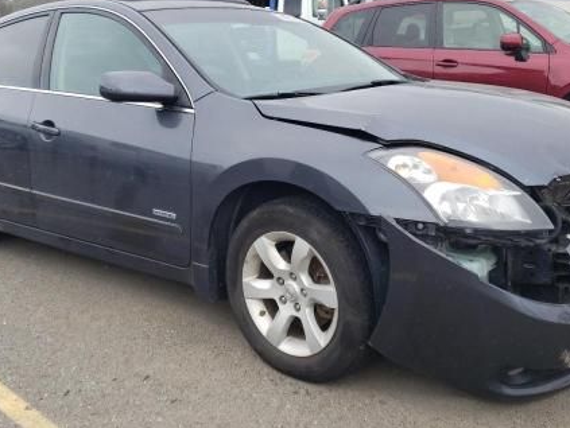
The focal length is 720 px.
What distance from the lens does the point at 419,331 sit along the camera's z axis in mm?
2564

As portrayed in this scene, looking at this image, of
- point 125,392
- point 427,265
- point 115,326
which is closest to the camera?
point 427,265

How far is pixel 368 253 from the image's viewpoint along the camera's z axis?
2644mm

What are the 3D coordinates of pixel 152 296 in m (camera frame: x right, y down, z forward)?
(-0.72, 0.45, 3.94)

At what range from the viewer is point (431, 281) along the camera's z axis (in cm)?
248

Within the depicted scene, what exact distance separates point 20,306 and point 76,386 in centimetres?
103

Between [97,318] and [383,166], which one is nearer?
[383,166]

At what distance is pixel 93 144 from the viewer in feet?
11.5

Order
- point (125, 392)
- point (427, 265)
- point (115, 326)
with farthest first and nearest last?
point (115, 326) → point (125, 392) → point (427, 265)

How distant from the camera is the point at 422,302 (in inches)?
99.1

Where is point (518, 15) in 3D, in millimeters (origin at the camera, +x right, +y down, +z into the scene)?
(2207, -1881, 6777)

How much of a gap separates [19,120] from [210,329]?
5.25ft

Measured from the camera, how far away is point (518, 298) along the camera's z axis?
2421mm

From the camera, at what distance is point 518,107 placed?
3097mm

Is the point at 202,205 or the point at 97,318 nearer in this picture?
the point at 202,205

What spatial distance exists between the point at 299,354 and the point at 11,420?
3.68ft

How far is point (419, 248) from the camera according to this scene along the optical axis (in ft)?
8.13

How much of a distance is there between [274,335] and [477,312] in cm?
91

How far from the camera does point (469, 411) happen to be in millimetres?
2762

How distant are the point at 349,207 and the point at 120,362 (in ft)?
4.26

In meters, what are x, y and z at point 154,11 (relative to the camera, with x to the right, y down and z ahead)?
(-0.67, -1.04, 3.64)

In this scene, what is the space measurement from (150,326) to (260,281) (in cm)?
83
